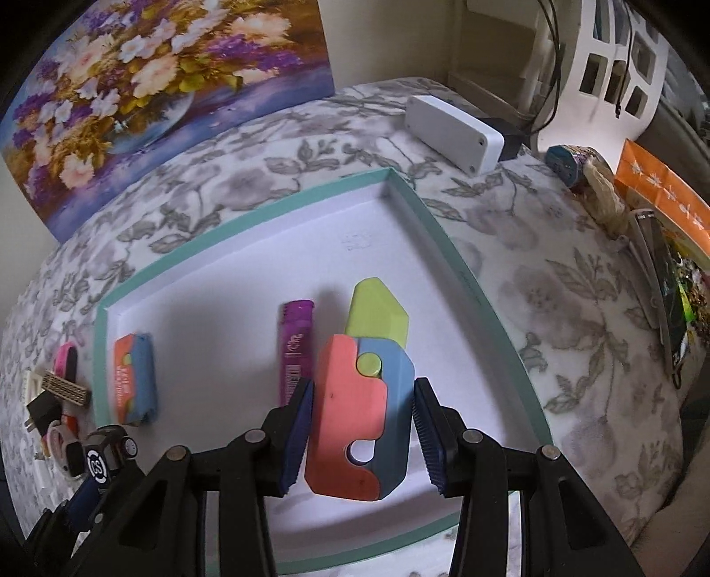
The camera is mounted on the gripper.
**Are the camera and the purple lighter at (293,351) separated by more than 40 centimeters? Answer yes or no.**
no

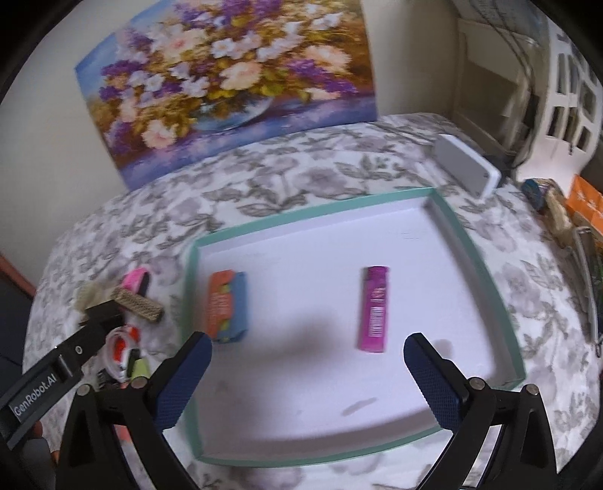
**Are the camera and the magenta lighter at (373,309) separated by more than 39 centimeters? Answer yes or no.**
no

